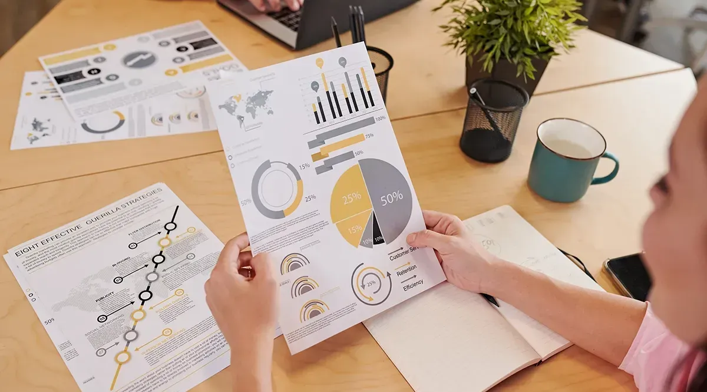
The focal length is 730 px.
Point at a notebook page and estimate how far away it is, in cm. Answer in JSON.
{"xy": [531, 257], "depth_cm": 79.8}
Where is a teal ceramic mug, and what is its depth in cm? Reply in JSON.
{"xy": [568, 160], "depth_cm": 83.5}
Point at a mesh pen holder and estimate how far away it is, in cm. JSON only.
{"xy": [492, 119], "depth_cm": 89.1}
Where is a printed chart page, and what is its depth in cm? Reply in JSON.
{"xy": [323, 190], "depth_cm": 73.4}
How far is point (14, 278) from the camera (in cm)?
76.0
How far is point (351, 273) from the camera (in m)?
0.73
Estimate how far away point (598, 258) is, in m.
0.81
